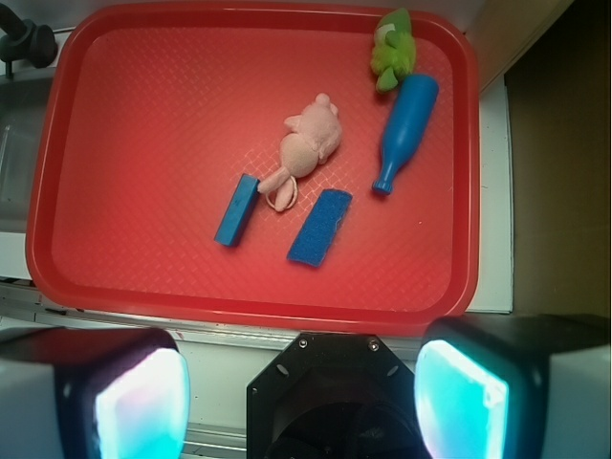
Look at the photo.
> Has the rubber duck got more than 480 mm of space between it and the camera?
This photo doesn't show any rubber duck.
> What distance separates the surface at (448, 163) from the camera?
286 mm
